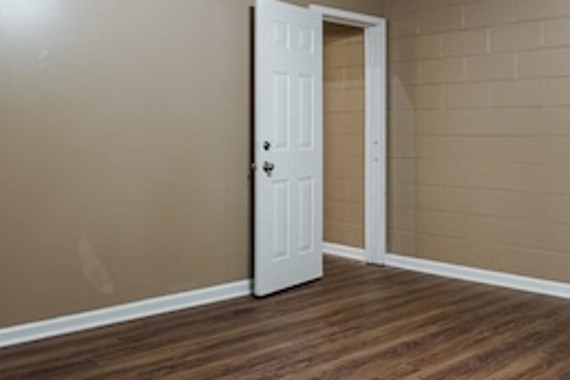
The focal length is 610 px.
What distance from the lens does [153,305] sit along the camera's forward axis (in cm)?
403

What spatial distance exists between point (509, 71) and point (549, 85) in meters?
0.32

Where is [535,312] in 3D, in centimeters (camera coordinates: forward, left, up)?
(420, -164, -77)

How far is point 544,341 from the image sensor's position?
3.64 meters

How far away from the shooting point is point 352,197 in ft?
19.3

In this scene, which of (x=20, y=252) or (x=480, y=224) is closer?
(x=20, y=252)

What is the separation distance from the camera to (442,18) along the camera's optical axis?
5.08 meters

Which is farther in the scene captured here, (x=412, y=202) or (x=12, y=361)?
(x=412, y=202)

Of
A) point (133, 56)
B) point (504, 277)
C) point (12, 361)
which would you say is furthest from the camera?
point (504, 277)

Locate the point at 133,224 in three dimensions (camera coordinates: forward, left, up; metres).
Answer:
(3.91, 0.97, -0.20)

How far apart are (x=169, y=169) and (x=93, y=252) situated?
73cm

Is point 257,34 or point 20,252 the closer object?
point 20,252

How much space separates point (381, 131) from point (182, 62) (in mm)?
2136

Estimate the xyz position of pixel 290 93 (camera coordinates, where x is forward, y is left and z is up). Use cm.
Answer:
(462, -4, 76)

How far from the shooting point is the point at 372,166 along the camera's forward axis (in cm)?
554

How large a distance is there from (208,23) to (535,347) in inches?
113

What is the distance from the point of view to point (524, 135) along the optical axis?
4.70 metres

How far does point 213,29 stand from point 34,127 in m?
1.44

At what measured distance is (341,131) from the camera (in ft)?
19.4

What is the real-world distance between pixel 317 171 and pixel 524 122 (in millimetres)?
1621

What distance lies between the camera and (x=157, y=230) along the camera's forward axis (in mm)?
4033

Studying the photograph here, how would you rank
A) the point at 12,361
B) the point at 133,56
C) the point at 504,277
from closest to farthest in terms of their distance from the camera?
the point at 12,361
the point at 133,56
the point at 504,277

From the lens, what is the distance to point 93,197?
3.71 m
